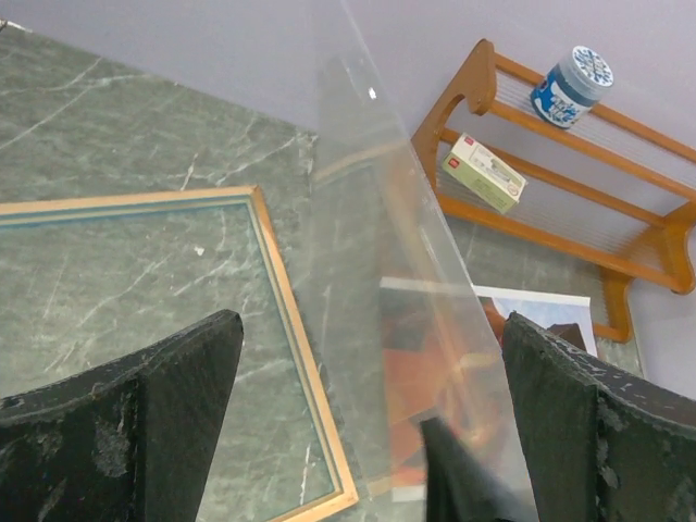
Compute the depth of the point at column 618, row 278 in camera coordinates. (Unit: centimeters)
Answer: Looks like 85.0 centimeters.
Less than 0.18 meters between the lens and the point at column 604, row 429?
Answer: yes
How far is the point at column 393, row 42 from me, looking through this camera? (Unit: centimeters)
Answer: 64.3 centimeters.
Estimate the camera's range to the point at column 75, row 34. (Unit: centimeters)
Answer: Approximately 69.8 centimeters.
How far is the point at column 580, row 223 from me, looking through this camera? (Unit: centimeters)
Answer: About 70.2 centimeters from the camera.
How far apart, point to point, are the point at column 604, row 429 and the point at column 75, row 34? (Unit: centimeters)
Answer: It's about 83.3 centimeters.
